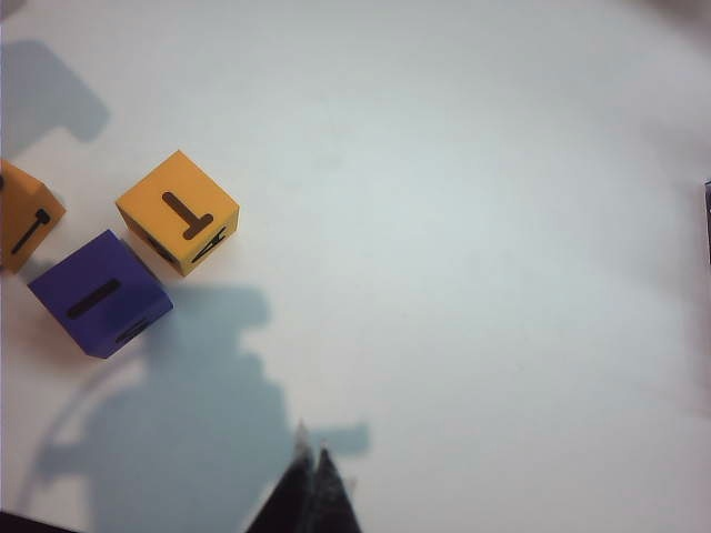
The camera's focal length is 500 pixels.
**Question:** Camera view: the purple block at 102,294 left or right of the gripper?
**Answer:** left

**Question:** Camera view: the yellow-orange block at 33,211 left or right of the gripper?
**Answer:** left

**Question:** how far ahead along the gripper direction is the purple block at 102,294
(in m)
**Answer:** 0.166

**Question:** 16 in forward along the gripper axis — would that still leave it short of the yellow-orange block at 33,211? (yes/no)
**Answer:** No.

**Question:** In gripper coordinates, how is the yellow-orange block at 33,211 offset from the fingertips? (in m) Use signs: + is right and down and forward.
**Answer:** (-0.186, 0.046, 0.202)

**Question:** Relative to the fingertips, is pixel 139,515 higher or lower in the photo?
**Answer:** Lower.

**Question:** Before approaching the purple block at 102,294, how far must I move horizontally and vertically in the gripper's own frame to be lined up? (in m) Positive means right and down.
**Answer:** (-0.138, 0.080)

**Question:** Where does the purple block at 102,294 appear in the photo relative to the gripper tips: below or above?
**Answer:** Above.

